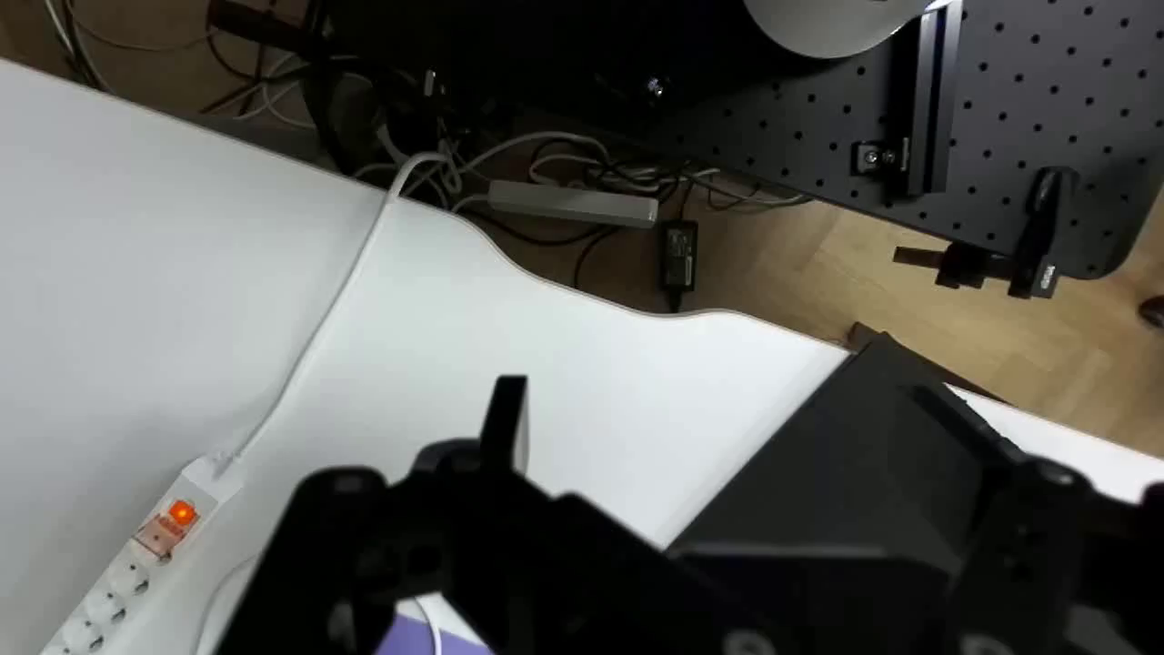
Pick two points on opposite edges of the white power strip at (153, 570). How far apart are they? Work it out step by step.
Real size ≈ 5.6 cm
Edges: (123, 547), (170, 584)
Size in pixels = √((170 − 123)² + (584 − 547)²) = 60 px
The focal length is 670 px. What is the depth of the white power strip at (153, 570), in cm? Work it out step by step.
Depth = focal length × real size / size in pixels = 670 × 5.6 / 60 = 62.5 cm
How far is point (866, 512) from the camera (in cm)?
63.4
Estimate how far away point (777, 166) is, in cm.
54.6
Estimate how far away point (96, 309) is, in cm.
62.0
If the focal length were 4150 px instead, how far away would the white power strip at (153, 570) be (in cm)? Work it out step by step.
Depth = focal length × real size / size in pixels = 4150 × 5.6 / 60 = 387.3 cm
